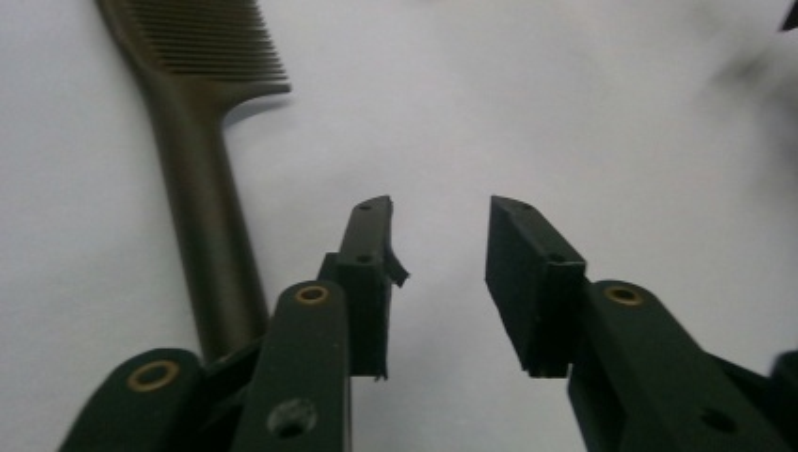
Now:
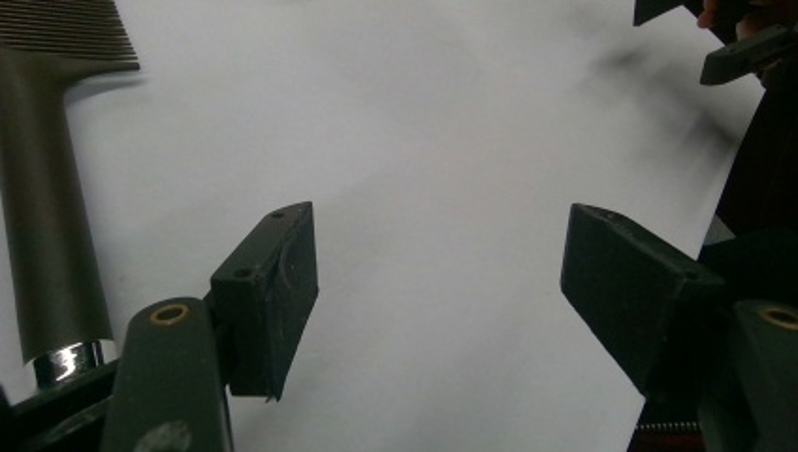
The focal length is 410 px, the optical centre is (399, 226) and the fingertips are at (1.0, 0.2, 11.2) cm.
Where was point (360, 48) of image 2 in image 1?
[494, 60]
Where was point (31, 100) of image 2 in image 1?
[192, 123]
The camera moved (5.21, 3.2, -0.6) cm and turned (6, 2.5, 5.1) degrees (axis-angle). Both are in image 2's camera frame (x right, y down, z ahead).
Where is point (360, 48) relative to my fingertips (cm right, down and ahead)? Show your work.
Match in image 1: (494, 60)
Lens distortion: small
Without the rotation = (494, 60) rotated by (-6, -2.5, -5.1) degrees = (460, 103)
Shift in x = 460 - 360 = 100 px
Pixels from centre = 460 - 399 = 61 px
Depth = (focal length * move right - pixels from centre * move ahead) / shift = (410 * 5.21 - 61 * (-0.6)) / 100 = (2136.1 - (-36.6)) / 100 = 2172.7 / 100 = 21.7 cm
Right of the camera = (x - centre x) * depth / focal length = (360 - 399) * 21.7 / 410 = -2.1 cm
Down from the camera = (y - centre y) * depth / focal length = (48 - 226) * 21.7 / 410 = -9.4 cm
Offset = (right, down, depth) - fingertips = (-2.1, -9.4, 21.7) - (1.0, 0.2, 11.2) = (-3.1, -9.6, 10.5) cm
Would the fingertips close on that exact spot? no
